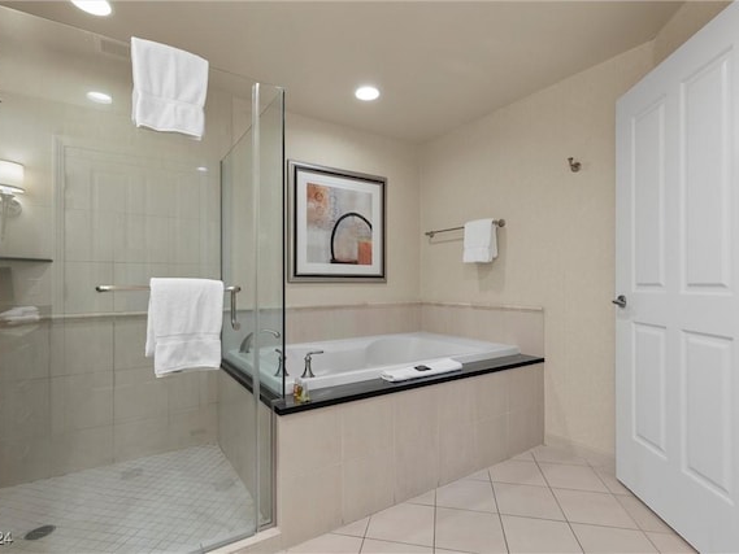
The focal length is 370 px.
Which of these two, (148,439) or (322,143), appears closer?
(148,439)

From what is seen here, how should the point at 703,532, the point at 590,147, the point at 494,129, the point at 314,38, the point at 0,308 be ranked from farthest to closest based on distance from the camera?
the point at 494,129 → the point at 590,147 → the point at 314,38 → the point at 703,532 → the point at 0,308

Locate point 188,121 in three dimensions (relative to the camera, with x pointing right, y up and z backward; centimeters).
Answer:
(-70, 60, -140)

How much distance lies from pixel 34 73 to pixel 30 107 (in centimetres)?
12

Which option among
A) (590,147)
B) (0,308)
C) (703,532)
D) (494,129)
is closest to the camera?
(0,308)

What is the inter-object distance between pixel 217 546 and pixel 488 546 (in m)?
1.06

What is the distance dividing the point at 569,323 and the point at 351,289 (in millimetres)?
1551

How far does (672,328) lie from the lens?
5.39 ft

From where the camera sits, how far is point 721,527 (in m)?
1.38

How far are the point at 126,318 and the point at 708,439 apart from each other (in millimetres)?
2312

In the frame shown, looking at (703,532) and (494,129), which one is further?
(494,129)

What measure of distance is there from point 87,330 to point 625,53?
3.04m

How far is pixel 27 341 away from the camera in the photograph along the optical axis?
4.38ft

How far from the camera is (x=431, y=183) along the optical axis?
3.39 meters

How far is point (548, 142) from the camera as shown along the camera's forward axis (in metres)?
2.52

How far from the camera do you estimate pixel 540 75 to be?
237 centimetres

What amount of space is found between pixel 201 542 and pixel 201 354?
715mm

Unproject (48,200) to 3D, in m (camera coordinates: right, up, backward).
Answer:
(-1.24, 0.29, -1.38)

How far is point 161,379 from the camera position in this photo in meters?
1.54

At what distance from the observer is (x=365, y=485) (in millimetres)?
1679

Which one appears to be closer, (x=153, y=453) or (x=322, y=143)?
(x=153, y=453)

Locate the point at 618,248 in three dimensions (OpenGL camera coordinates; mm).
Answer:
(1288, 147, -1987)

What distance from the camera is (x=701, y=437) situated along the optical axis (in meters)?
1.48
